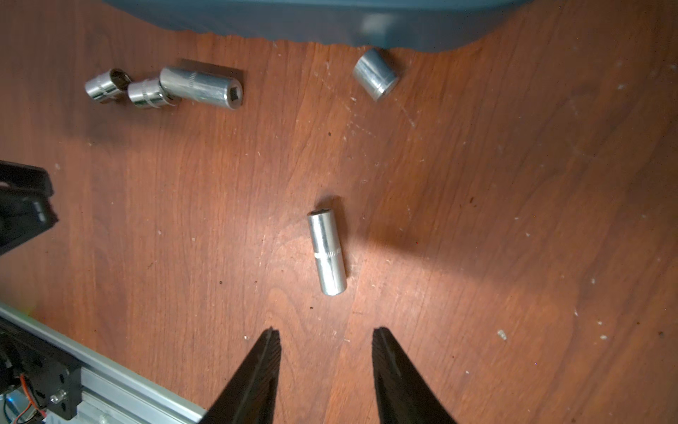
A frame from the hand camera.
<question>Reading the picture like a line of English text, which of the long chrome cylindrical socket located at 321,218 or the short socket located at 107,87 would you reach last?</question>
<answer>the long chrome cylindrical socket</answer>
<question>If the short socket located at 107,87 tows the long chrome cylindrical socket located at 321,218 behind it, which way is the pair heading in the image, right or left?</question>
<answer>left</answer>
